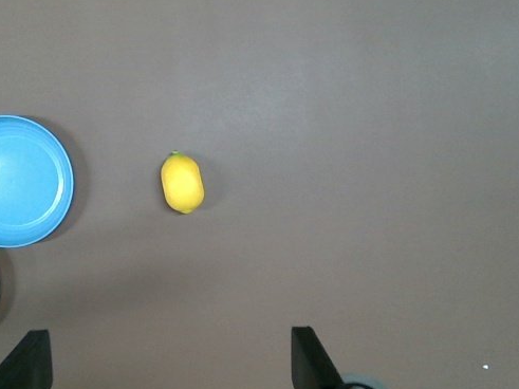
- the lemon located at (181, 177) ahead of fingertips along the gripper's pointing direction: 42.2 centimetres.
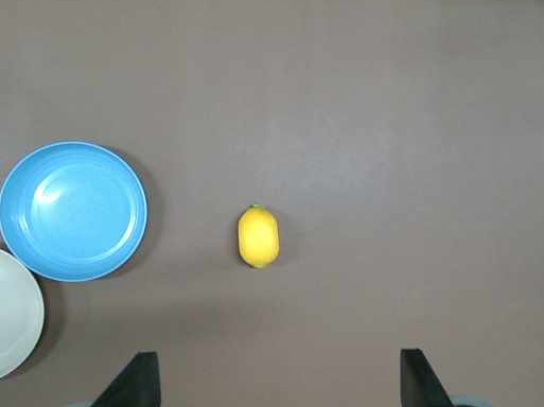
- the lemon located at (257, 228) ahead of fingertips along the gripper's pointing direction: 41.4 centimetres.
